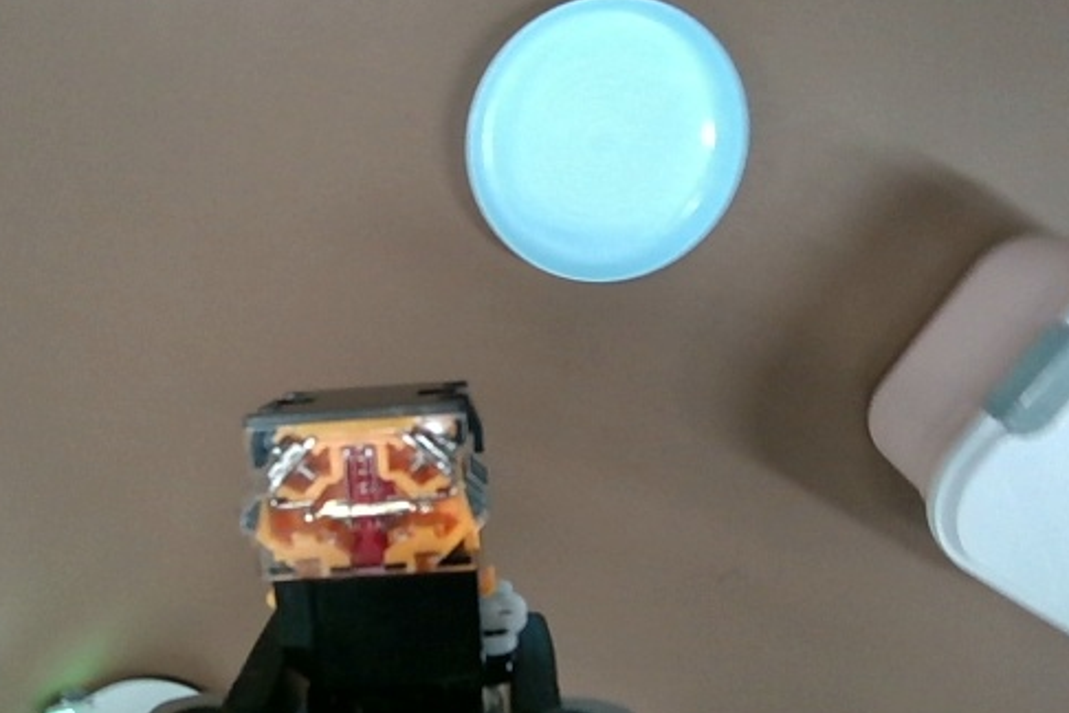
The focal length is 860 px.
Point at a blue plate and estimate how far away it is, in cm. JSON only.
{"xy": [610, 113], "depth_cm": 57.1}
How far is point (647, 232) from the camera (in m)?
0.598
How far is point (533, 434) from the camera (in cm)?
65.3
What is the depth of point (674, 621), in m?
0.722
